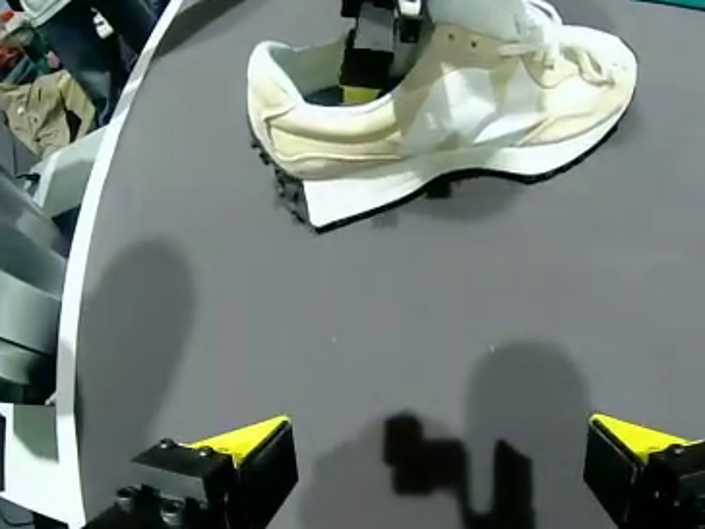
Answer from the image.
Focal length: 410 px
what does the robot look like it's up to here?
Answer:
It seems to be handling or repositioning a sneaker, with one gripper at the shoe's opening.
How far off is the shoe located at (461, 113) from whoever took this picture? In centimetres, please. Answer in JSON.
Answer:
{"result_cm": 21.3}
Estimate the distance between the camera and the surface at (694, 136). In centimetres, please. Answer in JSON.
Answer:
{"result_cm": 25.0}
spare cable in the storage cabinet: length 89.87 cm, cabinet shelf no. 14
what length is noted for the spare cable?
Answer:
89.87 cm
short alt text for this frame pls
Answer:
Robot grippers working around a sneaker
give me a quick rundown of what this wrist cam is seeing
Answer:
A cream and white lace-up sneaker is near the top of a grey surface with a white curved edge, with a black and yellow gripper part at its opening. Two black and yellow gripper fingers are open at the bottom, and several shadows fall across the surface. Clothing and other clutter show in the background on the left.
